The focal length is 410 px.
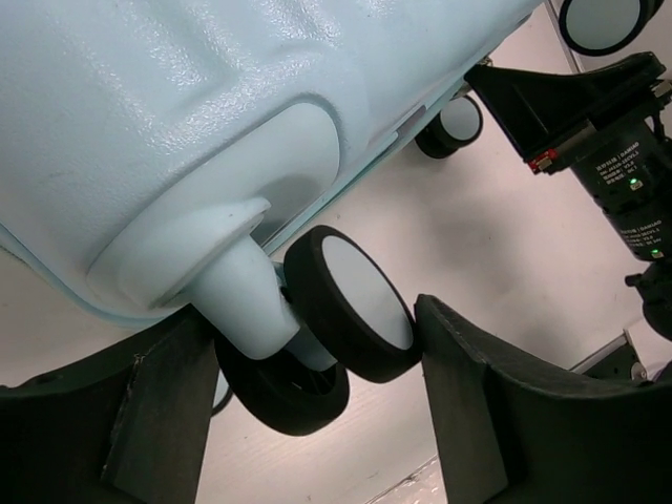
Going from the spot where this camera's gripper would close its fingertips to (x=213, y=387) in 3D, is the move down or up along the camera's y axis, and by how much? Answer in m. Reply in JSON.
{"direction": "down", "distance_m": 0.027}

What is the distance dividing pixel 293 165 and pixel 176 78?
1.43 inches

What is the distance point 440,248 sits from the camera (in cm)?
42.3

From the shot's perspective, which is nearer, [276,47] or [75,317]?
[276,47]

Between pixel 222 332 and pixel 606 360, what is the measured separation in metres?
0.513

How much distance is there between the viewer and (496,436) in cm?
7.6

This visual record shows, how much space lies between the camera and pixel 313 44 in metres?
0.120

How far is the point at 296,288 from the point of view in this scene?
12.0 cm

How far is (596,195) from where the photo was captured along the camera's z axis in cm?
30.9

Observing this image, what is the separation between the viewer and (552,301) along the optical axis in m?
0.473

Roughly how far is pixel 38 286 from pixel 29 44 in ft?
0.793

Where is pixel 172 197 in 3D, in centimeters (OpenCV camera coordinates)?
(-3.9, -1.4, 9.8)

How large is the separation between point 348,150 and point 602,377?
1.592 ft

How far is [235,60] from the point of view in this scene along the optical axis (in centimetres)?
10.6

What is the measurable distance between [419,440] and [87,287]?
33.5cm

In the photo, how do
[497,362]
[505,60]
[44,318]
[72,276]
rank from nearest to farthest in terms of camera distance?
[497,362] → [72,276] → [44,318] → [505,60]

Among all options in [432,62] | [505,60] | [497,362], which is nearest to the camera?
[497,362]

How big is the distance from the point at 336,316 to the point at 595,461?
0.239 feet

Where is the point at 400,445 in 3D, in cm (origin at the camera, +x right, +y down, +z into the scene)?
(5.6, 16.9, 36.0)

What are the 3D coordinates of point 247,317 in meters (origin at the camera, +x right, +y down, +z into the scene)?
(-0.025, 0.018, 0.114)

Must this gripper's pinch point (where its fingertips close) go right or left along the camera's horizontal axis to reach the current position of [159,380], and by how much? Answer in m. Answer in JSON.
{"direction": "left", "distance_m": 0.034}

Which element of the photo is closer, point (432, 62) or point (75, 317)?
point (432, 62)

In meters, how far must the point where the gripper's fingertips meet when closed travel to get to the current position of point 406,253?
0.266

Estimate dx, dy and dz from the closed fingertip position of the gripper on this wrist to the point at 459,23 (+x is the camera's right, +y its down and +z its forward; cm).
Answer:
(5.2, -10.4, 0.5)

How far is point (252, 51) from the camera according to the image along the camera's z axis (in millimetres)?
109

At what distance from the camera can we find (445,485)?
0.372 feet

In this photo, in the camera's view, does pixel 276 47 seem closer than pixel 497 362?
No
